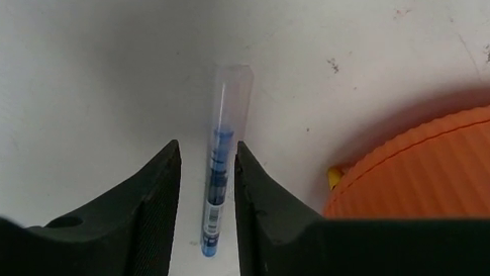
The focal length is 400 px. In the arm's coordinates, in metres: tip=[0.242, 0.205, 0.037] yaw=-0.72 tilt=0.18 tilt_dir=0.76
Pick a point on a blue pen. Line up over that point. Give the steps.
Blue pen: pixel (233, 84)
Spot straight below the gripper: (208, 102)
Error right in the image ≈ 0.011 m
Error up in the image ≈ 0.010 m
Image right, in the arm's axes = (cos(yaw), sin(yaw)) = (cos(-0.72), sin(-0.72)) = (0.752, -0.659)
Image up, in the arm's axes = (-sin(yaw), cos(yaw)) = (0.659, 0.752)
Move = error right × image right + error up × image up = 0.011 × (0.752, -0.659) + 0.010 × (0.659, 0.752) = (0.015, 0.000) m
New position = tip + move = (0.242, 0.205) + (0.015, 0.000) = (0.257, 0.205) m
Length of the move = √(0.015² + 0.000²) = 0.015 m
Lined up before the move (within 0.02 m)? 0.015 < 0.02, so yes
